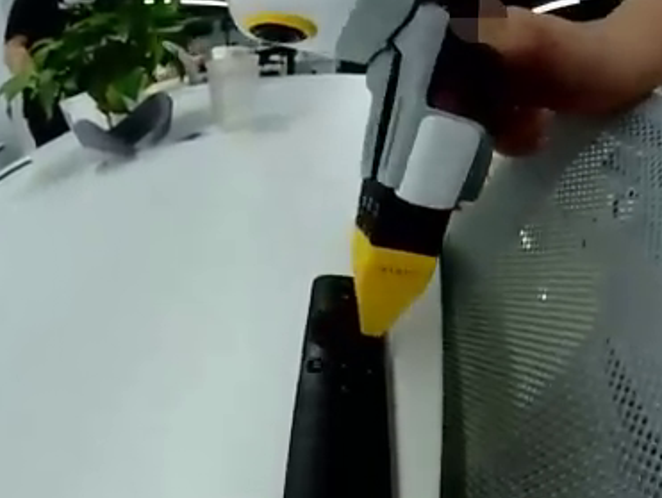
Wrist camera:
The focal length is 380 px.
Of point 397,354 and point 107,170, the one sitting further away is point 107,170.
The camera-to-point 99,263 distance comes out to 0.268 metres.
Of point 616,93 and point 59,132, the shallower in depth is point 616,93.
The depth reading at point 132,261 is 0.265 metres.
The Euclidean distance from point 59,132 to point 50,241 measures 1.140 metres.
